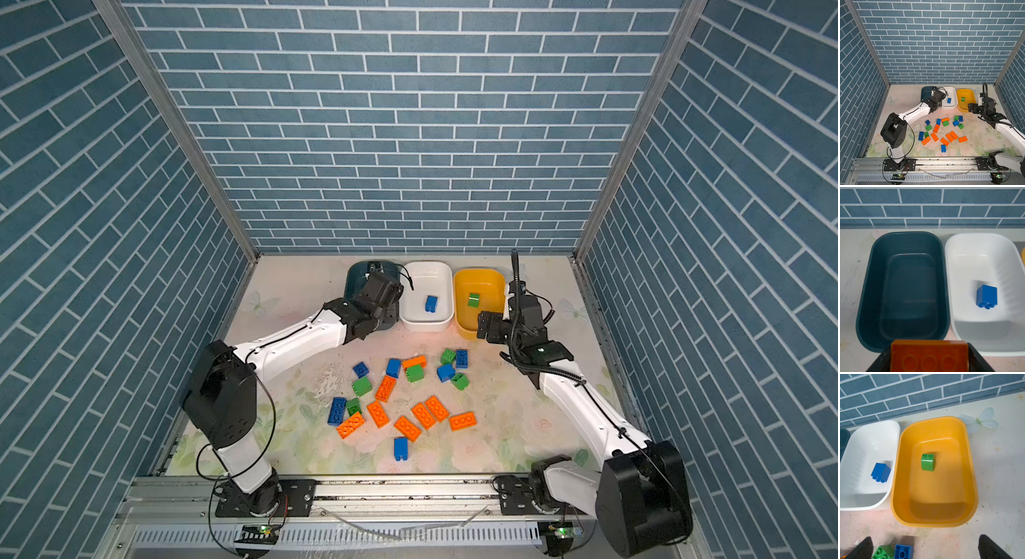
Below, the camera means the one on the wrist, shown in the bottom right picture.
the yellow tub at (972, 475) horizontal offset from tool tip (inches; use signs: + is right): 4
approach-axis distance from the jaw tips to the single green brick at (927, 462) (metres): 0.21
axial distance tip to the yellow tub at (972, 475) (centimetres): 13
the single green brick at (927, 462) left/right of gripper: right
